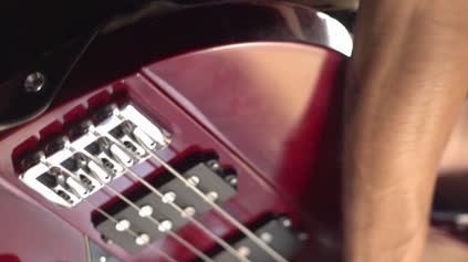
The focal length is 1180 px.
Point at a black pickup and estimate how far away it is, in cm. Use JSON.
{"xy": [165, 208], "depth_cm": 69.3}
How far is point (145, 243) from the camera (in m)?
0.715
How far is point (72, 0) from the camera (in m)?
0.621
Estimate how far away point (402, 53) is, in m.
0.594
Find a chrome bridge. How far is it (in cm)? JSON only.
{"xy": [92, 155], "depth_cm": 63.5}
